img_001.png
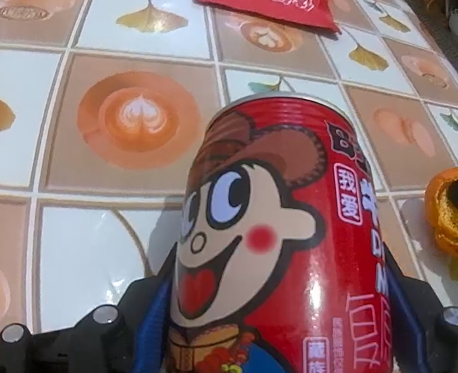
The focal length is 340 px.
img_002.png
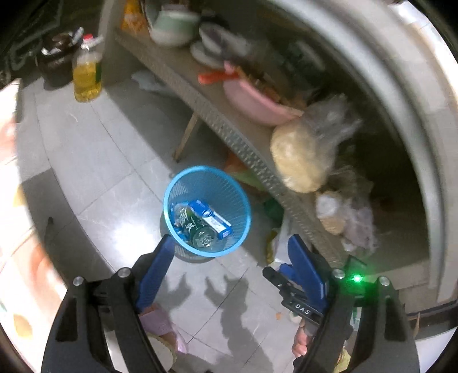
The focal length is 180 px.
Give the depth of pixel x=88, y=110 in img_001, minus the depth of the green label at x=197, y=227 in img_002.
-39.1 centimeters
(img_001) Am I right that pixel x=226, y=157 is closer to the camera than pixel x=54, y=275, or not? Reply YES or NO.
YES
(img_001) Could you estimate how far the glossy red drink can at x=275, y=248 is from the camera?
7.5 centimeters
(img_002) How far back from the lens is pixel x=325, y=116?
34.6 centimeters
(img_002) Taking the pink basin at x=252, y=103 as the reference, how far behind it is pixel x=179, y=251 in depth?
22.1 centimeters
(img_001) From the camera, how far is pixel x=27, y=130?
14.1 centimeters
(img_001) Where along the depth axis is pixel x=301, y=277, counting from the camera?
7.1 centimeters
